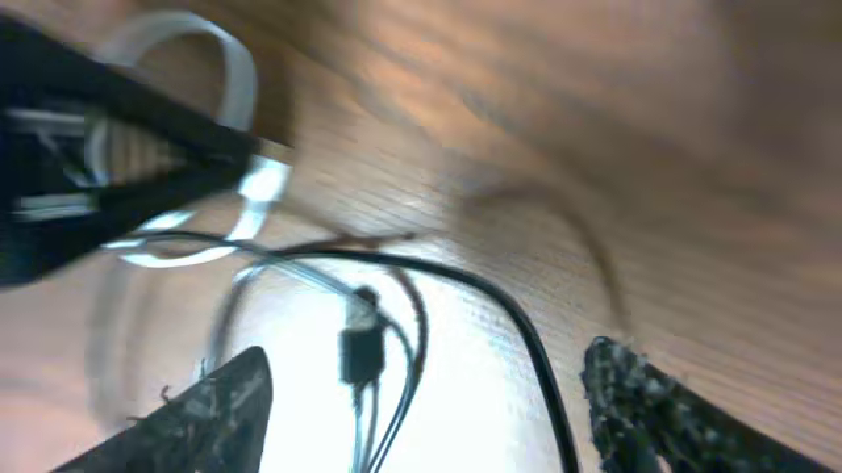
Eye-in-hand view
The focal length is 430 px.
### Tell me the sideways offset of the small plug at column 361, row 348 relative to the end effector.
I'd say 2.3 centimetres left.

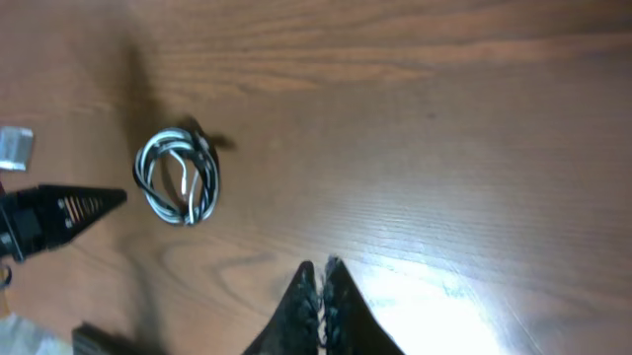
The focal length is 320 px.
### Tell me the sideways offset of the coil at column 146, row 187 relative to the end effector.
I'd say 21.3 centimetres left.

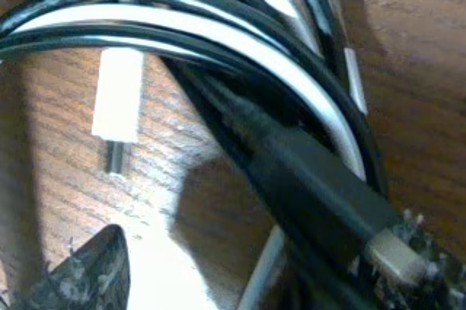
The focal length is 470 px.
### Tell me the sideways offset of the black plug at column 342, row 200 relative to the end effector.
I'd say 1.5 centimetres right.

